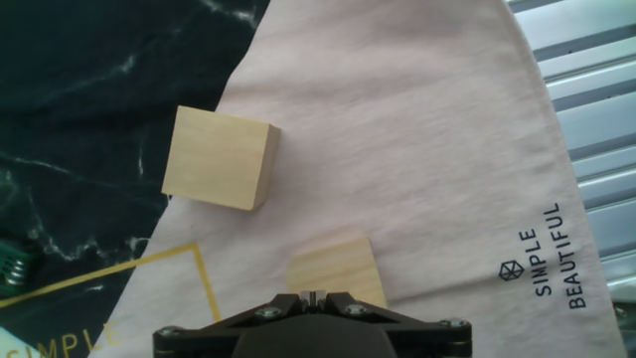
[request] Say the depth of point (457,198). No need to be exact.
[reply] The camera is 13 inches from point (457,198).
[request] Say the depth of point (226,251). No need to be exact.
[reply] The camera is 14 inches from point (226,251).
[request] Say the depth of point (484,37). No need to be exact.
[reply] The camera is 13 inches from point (484,37).
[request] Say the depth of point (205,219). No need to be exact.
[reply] The camera is 14 inches from point (205,219).
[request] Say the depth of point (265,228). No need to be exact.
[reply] The camera is 14 inches from point (265,228).
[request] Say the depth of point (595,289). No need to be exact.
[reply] The camera is 13 inches from point (595,289).
